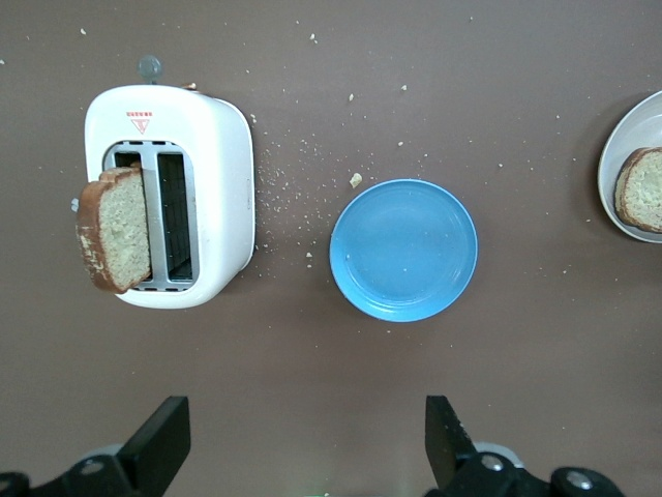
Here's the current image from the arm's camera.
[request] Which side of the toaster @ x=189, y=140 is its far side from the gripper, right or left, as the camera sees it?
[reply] left
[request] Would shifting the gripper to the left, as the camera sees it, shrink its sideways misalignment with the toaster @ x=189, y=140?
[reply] yes
